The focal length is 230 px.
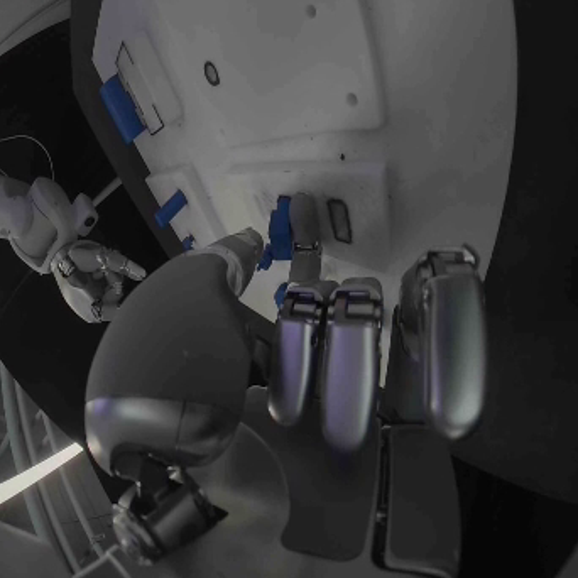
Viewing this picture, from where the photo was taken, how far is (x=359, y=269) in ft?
0.50

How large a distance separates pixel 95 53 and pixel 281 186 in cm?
31.3

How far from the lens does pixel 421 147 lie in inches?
3.11

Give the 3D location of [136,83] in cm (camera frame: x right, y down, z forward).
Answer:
(-12.6, -13.7, 13.3)

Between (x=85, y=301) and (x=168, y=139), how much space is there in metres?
0.26

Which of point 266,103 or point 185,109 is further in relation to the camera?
point 185,109

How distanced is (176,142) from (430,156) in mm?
219

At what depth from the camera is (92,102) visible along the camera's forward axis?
1.014ft

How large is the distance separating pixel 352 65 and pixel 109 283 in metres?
0.41

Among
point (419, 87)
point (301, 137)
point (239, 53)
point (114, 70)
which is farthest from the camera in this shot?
point (114, 70)

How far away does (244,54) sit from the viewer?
8.6 cm

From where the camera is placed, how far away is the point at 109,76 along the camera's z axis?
0.18 m

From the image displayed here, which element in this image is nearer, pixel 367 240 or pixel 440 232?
pixel 440 232

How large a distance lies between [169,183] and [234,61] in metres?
0.18

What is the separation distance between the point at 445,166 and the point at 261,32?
90 millimetres

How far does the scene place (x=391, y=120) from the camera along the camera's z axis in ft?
0.26

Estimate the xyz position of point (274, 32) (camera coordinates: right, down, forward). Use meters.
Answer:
(-0.003, -0.084, 0.071)

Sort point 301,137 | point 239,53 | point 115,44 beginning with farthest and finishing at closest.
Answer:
point 115,44 → point 301,137 → point 239,53

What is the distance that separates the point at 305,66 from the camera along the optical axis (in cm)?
7.6

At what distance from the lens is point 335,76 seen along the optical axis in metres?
0.07

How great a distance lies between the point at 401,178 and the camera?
9.4 cm

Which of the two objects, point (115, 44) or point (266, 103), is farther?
point (115, 44)

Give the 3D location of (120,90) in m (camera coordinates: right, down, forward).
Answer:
(-0.167, -0.159, 0.156)
